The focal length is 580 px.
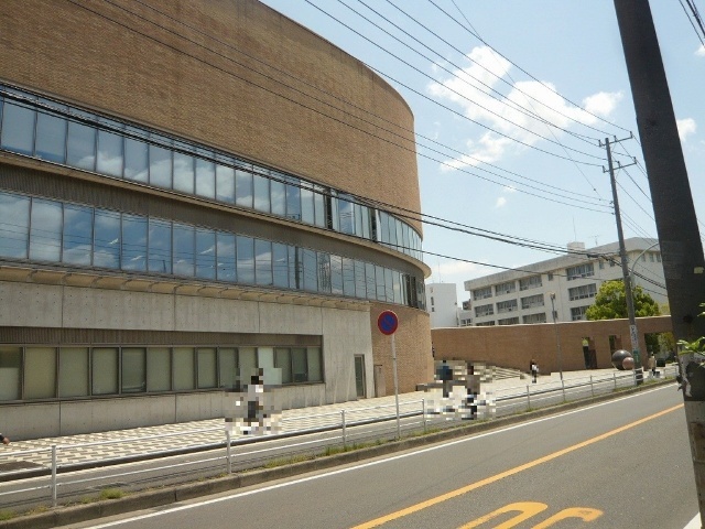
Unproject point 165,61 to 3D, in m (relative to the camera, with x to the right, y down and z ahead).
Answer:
(-7.11, -7.74, 22.23)

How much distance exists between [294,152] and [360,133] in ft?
20.1

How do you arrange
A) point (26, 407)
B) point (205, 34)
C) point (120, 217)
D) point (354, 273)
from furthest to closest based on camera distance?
point (354, 273)
point (205, 34)
point (120, 217)
point (26, 407)

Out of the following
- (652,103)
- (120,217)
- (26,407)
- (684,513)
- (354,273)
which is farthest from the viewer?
(354,273)

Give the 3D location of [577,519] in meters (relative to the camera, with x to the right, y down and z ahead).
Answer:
(2.56, 2.90, 6.64)

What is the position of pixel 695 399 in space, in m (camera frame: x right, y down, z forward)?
(2.78, 1.09, 4.72)

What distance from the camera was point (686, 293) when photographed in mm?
4699

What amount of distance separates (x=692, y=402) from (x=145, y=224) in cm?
1906

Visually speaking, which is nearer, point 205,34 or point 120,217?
point 120,217

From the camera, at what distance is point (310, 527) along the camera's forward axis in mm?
6832

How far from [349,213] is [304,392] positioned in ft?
31.5

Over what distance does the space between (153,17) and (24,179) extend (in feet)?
28.0

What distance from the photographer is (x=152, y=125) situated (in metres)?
21.3

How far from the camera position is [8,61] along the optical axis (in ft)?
57.6

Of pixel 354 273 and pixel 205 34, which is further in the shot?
pixel 354 273

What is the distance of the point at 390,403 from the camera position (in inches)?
1007

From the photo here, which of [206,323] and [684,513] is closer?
[684,513]

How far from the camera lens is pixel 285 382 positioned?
25.4 meters

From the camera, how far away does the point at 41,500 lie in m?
8.43

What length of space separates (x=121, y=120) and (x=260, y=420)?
12161 mm

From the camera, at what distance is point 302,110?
28438mm

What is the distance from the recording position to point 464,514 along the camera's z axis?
7113mm

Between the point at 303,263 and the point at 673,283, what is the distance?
894 inches
